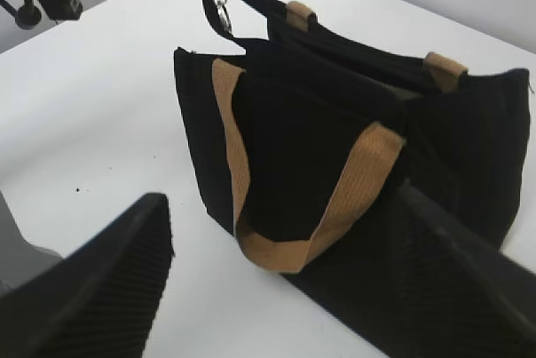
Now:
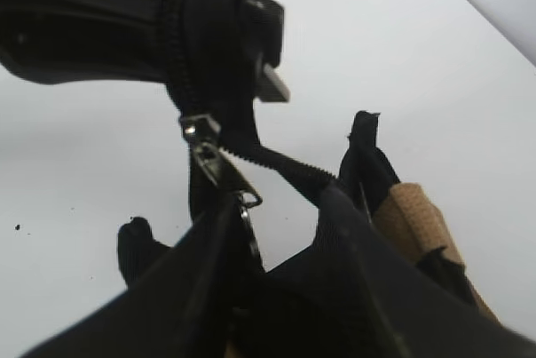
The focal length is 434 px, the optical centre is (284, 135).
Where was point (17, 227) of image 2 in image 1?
[80, 191]
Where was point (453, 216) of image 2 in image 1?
hidden
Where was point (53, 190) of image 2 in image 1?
[96, 163]
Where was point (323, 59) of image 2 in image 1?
[250, 32]
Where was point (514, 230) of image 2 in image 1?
hidden
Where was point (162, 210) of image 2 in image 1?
[177, 146]
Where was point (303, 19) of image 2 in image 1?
hidden
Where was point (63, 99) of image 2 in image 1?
[77, 114]
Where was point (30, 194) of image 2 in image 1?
[81, 171]
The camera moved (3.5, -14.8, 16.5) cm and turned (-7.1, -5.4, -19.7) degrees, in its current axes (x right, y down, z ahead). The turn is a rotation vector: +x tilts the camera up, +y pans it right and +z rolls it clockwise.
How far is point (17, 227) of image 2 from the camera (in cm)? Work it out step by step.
Match in image 1: (80, 191)
Lens distortion: small
Without the rotation = (80, 191) rotated by (7.1, 5.4, 19.7) degrees = (129, 74)
Disparity in y = 74 - 227 = -153 px
Pixels from centre = 74 - 135 = -61 px
Depth = (focal length * move down - pixels from centre * move ahead) / disparity = (434 * (-14.8) - (-61) * 16.5) / (-153) = (-6423.2 - (-1006.5)) / (-153) = -5416.7 / (-153) = 35.4 cm
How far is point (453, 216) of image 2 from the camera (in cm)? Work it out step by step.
Match in image 1: hidden, so can't triangulate
Depth by eye: about 35.2 cm
